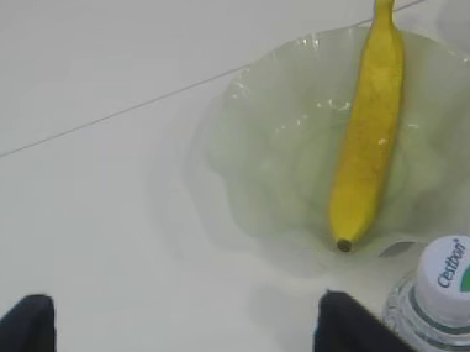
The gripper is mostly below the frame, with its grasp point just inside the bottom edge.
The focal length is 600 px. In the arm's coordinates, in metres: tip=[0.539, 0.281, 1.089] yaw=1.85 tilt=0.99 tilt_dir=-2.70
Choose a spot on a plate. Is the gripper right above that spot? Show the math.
Plate: at (270, 161)
Spot straight below the gripper: below the image
Offset right in the image ≈ 0.006 m
Offset up in the image ≈ 0.265 m
Image right, in the arm's axes = (cos(yaw), sin(yaw)) = (cos(1.85), sin(1.85)) = (-0.276, 0.961)
Image up, in the arm's axes = (-sin(yaw), cos(yaw)) = (-0.961, -0.276)
Move = offset right × image right + offset up × image up = 0.006 × (-0.276, 0.961) + 0.265 × (-0.961, -0.276) = (-0.256, -0.067) m
Target = tip + move = (0.539, 0.281) + (-0.256, -0.067) = (0.283, 0.214) m
Distance to move = √((-0.256)² + (-0.067)²) = 0.265 m
Lined up (within 0.02 m)? 0.265 ≥ 0.02, so no
